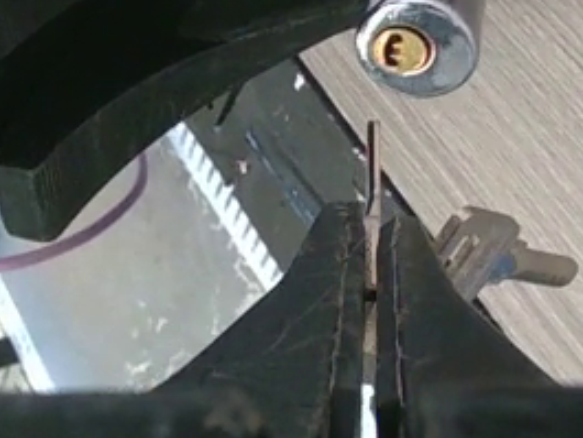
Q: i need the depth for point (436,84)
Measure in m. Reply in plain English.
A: Point (436,84) is at a depth of 0.186 m.
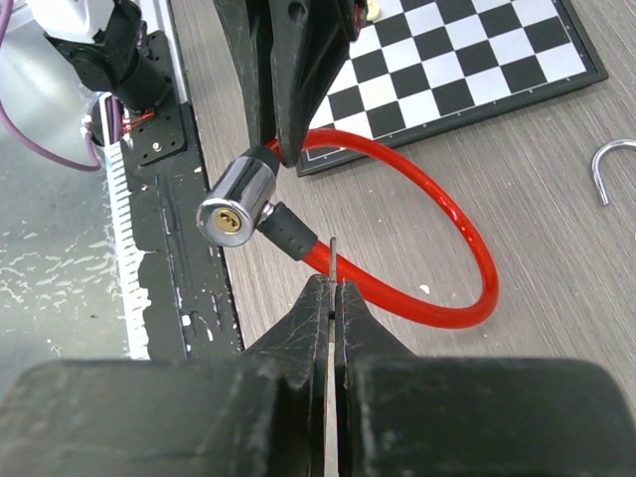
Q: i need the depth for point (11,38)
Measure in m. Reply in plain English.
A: Point (11,38) is at a depth of 0.709 m.
